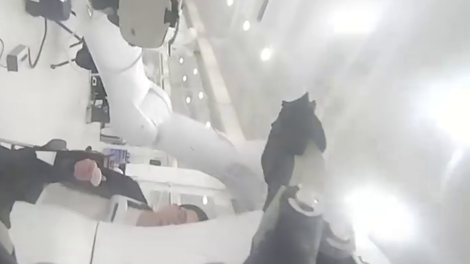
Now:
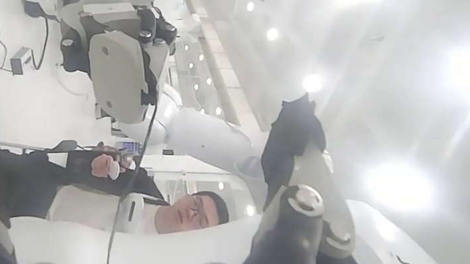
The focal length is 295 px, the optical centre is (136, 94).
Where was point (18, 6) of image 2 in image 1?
[19, 4]
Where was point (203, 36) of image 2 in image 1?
[198, 51]
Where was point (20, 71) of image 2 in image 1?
[15, 68]
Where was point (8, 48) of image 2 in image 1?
[5, 44]
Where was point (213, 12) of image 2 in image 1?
[210, 28]
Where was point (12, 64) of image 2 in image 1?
[8, 61]
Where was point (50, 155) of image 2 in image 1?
[39, 152]
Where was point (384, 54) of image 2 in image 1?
[371, 82]
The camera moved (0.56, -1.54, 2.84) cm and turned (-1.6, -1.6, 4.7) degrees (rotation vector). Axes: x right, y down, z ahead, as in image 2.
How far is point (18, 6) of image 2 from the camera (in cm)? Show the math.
Same point in image 1: (19, 4)
Lens distortion: small
With the camera's turn undone = (19, 4) rotated by (1.6, 1.6, -4.7) degrees = (20, 6)
Shift in x = 20 - 18 = 2 px, too small to triangulate
Depth ≈ 220.6 cm
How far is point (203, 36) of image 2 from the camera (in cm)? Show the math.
Same point in image 1: (198, 51)
Lens distortion: small
With the camera's turn undone = (198, 51) rotated by (1.6, 1.6, -4.7) degrees = (203, 37)
Shift in y = 37 - 36 = 1 px, too small to triangulate
Depth ≈ 648.5 cm
